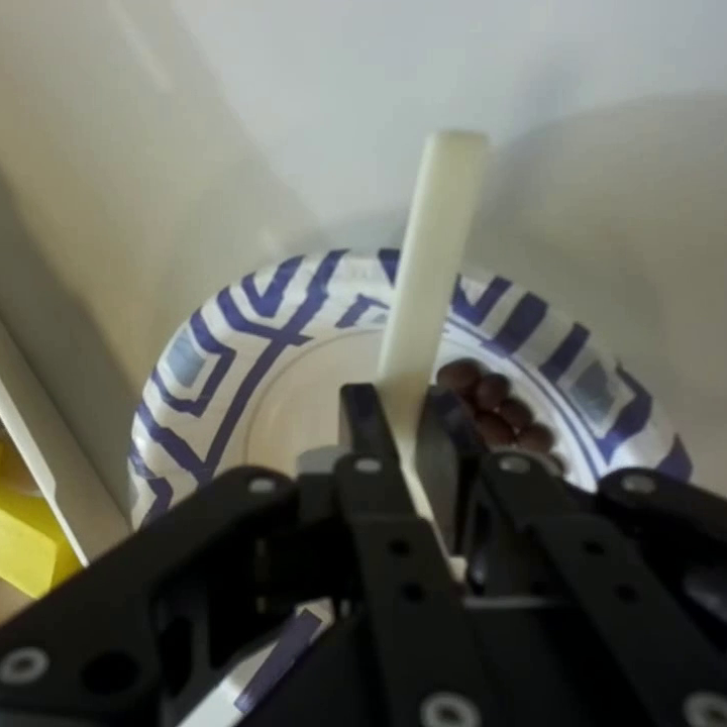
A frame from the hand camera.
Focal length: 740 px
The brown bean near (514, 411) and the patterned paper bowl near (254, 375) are 7.0 centimetres apart.
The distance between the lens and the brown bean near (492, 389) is 19.0 centimetres.
